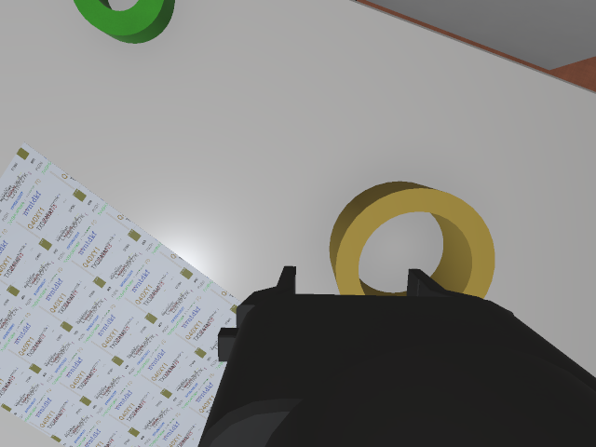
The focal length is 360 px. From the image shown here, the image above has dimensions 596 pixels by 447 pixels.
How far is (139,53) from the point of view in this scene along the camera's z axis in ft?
0.844

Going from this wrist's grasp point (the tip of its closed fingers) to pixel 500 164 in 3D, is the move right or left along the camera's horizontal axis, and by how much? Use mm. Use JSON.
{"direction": "right", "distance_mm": 129}

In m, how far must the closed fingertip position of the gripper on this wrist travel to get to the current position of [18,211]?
0.269

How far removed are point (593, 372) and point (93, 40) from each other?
480 mm

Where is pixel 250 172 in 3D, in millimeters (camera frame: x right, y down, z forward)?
(-36, -39, 275)

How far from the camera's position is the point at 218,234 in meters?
0.285

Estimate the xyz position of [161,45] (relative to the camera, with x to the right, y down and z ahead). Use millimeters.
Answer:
(-97, -126, 256)

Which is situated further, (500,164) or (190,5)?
(500,164)

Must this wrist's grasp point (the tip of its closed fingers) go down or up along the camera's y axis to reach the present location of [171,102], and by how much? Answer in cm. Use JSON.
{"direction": "up", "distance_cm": 11.7}

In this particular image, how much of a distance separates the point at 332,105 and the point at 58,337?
11.53 inches

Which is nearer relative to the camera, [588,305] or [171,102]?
[171,102]

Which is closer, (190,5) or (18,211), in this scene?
(190,5)

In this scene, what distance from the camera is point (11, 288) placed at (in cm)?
29.3

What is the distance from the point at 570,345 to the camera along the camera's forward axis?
1.007ft

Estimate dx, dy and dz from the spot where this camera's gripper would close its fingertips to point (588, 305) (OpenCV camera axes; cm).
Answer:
(21.6, 3.9, 13.1)

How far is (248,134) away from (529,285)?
10.08 inches

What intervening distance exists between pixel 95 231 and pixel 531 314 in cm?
36.0

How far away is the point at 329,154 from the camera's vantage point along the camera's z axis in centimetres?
27.3

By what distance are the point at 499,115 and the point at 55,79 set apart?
325 millimetres

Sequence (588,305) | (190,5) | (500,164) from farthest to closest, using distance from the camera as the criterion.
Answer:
(588,305) > (500,164) > (190,5)

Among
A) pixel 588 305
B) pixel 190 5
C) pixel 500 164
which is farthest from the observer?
pixel 588 305

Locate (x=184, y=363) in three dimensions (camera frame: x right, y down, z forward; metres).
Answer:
(-0.096, 0.120, 0.308)

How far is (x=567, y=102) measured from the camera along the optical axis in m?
0.266

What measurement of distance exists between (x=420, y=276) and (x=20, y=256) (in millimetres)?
304

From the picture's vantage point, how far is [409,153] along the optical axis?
27.3 cm

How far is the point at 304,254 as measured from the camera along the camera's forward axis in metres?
0.289

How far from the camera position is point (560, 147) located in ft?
0.894
